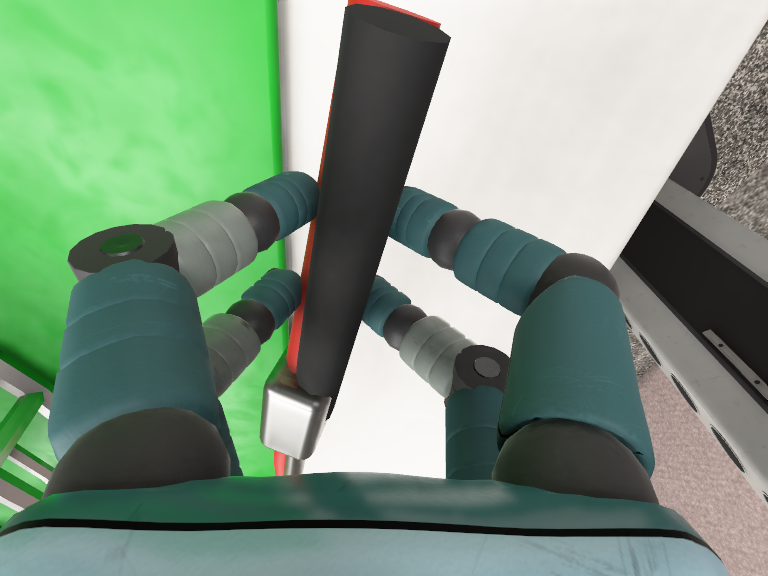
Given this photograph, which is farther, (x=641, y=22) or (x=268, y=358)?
(x=268, y=358)

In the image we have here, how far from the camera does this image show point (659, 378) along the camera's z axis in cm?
154.2

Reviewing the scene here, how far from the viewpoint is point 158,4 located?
0.162 meters

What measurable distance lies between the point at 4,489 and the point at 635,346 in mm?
1791

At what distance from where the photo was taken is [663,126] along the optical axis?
21.0 centimetres

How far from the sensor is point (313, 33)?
0.178 m

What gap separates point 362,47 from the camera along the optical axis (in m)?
0.064

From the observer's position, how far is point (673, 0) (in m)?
0.174

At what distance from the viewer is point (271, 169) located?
20.9 cm

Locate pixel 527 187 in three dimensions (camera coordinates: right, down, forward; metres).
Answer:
(0.089, -0.062, 0.231)

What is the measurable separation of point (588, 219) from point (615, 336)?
0.712 ft

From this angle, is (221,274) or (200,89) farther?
(200,89)

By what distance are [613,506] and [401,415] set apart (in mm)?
363

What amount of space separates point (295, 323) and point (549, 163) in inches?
7.00

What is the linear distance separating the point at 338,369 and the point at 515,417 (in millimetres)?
94

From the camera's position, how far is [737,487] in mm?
1214

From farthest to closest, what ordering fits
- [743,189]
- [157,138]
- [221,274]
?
[743,189] → [157,138] → [221,274]

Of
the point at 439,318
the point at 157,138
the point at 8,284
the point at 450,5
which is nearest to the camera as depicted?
the point at 439,318

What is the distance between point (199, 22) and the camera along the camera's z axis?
16.6cm

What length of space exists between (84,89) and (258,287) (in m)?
0.153

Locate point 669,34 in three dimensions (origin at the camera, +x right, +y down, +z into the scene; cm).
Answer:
(14.1, -12.5, 18.3)

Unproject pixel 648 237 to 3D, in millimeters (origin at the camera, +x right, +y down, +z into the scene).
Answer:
(480, -92, 674)

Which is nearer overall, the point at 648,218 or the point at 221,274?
the point at 221,274
